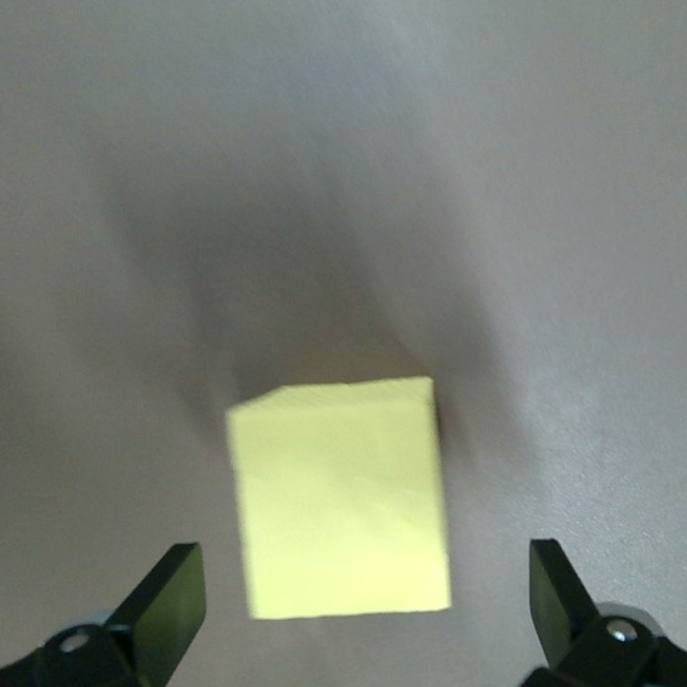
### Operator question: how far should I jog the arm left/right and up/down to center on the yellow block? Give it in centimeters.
left by 0.9 cm / up by 2.7 cm

